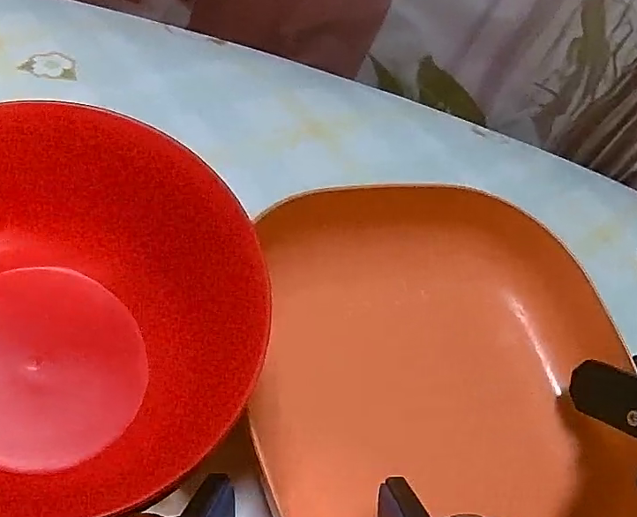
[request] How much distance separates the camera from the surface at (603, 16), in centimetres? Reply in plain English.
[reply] The distance from the camera to the surface at (603, 16) is 34.5 centimetres.
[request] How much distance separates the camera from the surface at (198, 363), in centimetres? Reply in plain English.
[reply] The distance from the camera to the surface at (198, 363) is 17.2 centimetres.
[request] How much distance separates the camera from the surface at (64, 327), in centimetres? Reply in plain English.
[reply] The distance from the camera to the surface at (64, 327) is 18.7 centimetres.
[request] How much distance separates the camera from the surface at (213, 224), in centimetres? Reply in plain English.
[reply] The distance from the camera to the surface at (213, 224) is 17.5 centimetres.
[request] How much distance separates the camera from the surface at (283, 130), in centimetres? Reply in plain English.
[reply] The distance from the camera to the surface at (283, 130) is 29.0 centimetres.
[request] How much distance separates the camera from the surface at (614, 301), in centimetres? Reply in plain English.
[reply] The distance from the camera to the surface at (614, 301) is 29.5 centimetres.
